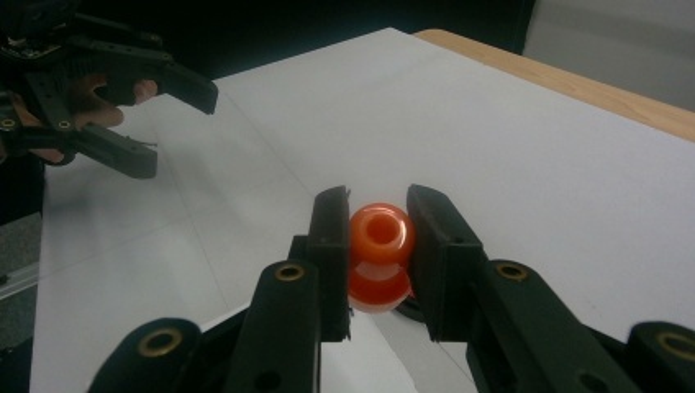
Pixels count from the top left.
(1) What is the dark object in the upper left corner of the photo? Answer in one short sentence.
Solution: It is another black gripper, with a person's fingers in it.
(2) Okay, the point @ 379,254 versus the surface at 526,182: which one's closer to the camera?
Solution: point @ 379,254
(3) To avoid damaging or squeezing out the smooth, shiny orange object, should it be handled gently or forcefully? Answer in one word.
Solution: Gently
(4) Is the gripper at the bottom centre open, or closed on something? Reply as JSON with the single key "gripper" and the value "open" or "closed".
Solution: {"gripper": "closed"}
